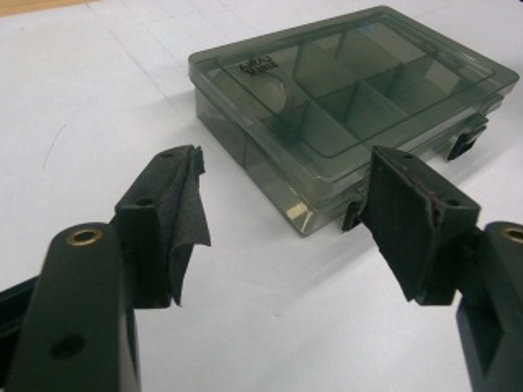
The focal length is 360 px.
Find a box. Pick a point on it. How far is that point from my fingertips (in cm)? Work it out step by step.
Where the fingertips would meet: pixel (280, 181), depth ~ 10.8 cm
Box: pixel (352, 98), depth ~ 23.8 cm
Forward = object depth - fingertip depth = 23.8 - 10.8 = 13.0 cm
Right of the fingertips ~ 5.4 cm
Down from the fingertips ~ -6.1 cm
Straight-line distance = sqrt(forward**2 + right**2 + down**2) = sqrt(13.0**2 + 5.4**2 + (-6.1)**2) = 15.3 cm
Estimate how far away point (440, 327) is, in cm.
19.2
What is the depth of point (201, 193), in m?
0.222
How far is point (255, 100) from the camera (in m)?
0.214
